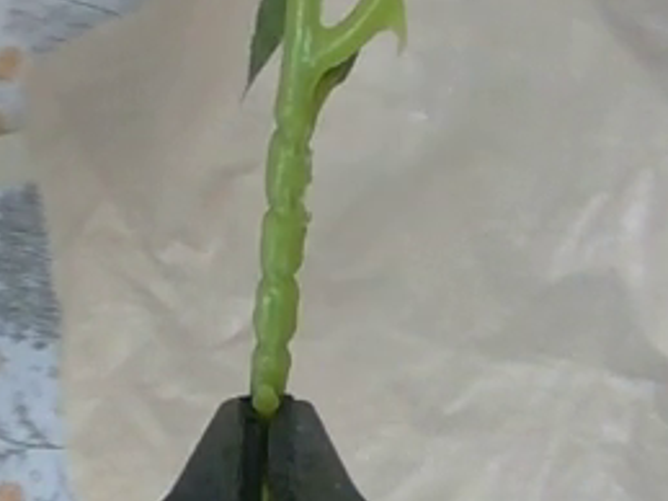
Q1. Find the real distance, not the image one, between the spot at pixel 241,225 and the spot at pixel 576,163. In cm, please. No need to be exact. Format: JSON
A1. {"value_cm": 14}

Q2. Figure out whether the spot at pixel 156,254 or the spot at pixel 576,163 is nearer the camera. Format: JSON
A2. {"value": "spot at pixel 576,163"}

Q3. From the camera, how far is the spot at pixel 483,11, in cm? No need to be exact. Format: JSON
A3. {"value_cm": 42}

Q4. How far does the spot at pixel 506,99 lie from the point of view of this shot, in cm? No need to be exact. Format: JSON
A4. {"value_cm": 41}

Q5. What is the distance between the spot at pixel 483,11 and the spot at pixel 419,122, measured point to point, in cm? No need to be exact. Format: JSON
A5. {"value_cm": 5}

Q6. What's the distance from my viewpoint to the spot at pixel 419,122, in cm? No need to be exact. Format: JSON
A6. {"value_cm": 43}

